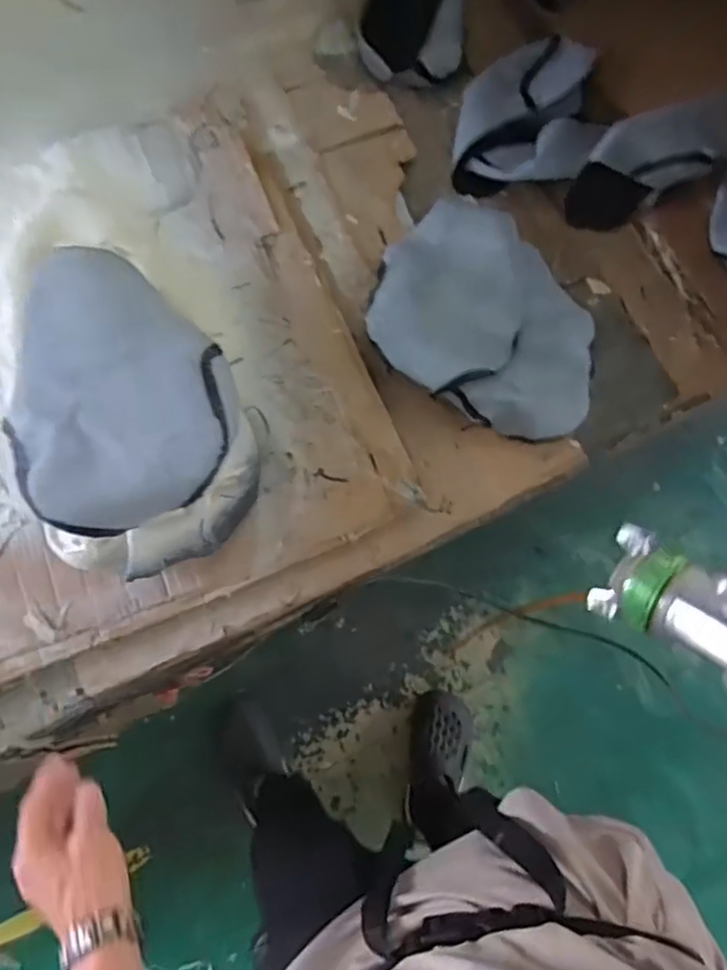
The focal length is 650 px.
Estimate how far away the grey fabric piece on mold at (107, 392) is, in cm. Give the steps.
Edge pixels: (98, 248), (98, 538)
Actual size ~ 25.9 cm
Apparent size = 538 - 248 = 290 px
Distance from the camera = focal length * actual size / apparent size = 650 * 25.9 / 290 = 58.1 cm
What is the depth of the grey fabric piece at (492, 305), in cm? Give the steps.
Edge pixels: (397, 242), (574, 432)
Actual size ~ 30.3 cm
Apparent size = sqrt((574 - 397)**2 + (432 - 242)**2) = 260 px
Distance from the camera = focal length * actual size / apparent size = 650 * 30.3 / 260 = 75.8 cm
